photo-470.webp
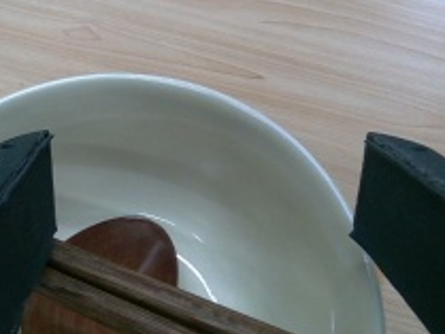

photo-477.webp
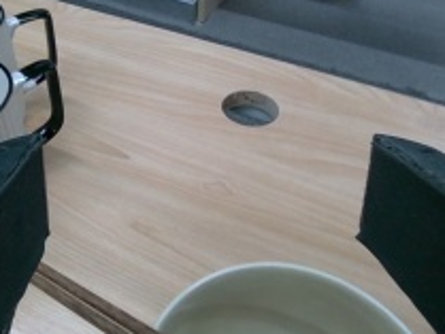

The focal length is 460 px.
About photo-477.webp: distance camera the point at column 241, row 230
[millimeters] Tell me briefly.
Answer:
It's about 318 mm away.
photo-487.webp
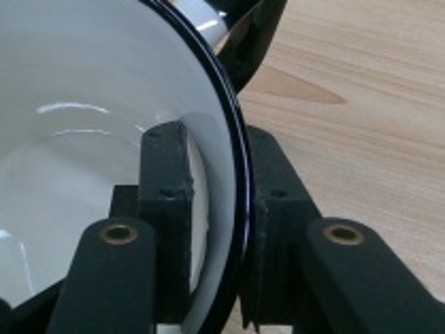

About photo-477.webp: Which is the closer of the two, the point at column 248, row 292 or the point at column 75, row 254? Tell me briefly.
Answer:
Going with the point at column 248, row 292.
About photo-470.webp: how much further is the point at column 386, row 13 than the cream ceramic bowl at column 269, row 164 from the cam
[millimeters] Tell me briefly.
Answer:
by 151 mm
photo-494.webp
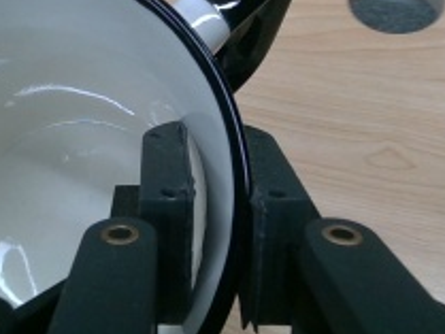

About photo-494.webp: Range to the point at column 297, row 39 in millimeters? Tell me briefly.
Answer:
It's about 259 mm away.
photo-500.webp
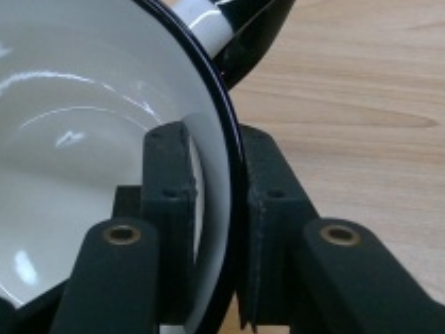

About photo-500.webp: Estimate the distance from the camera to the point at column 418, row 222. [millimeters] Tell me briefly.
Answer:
Looks like 185 mm.
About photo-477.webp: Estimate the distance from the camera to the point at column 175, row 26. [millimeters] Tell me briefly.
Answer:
1639 mm.
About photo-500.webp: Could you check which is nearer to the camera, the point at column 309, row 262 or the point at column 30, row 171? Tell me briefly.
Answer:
The closer one is the point at column 309, row 262.
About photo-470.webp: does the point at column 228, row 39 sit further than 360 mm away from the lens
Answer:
no
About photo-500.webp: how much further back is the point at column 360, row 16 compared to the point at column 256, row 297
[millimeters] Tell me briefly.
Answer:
Something like 140 mm.
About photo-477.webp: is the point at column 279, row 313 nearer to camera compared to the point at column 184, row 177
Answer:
yes
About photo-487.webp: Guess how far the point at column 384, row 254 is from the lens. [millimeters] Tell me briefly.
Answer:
About 69 mm.
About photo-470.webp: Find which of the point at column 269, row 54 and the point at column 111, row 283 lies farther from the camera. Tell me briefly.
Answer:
I think the point at column 269, row 54.
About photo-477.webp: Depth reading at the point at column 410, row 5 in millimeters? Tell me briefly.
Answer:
1854 mm, roughly.
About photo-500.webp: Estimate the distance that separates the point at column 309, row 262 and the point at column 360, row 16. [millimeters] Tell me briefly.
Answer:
Close to 178 mm.
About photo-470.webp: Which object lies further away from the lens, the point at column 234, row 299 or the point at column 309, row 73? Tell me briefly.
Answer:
The point at column 309, row 73 is the farther one.
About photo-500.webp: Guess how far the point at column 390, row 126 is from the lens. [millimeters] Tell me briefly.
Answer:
The depth is 198 mm.
